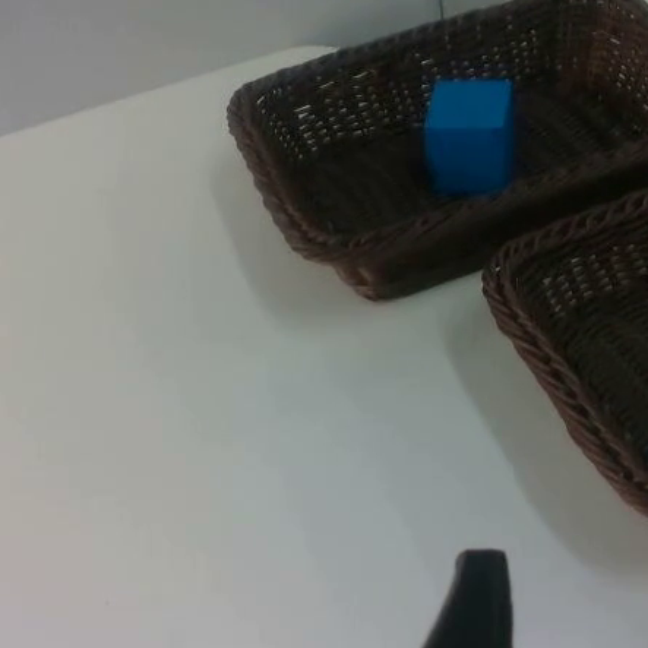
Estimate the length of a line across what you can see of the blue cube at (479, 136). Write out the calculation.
True size ≈ 5.4 cm
Endpoints: (424, 136), (512, 136)
Apparent size = 512 − 424 = 88 px
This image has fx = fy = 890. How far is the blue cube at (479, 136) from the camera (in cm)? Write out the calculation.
Depth = focal length × true size / apparent size = 890 × 5.4 / 88 = 54.6 cm
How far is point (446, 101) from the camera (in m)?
0.559
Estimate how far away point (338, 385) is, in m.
0.512
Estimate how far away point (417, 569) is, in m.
0.434
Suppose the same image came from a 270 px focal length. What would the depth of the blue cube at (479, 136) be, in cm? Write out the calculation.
Depth = focal length × true size / apparent size = 270 × 5.4 / 88 = 16.6 cm
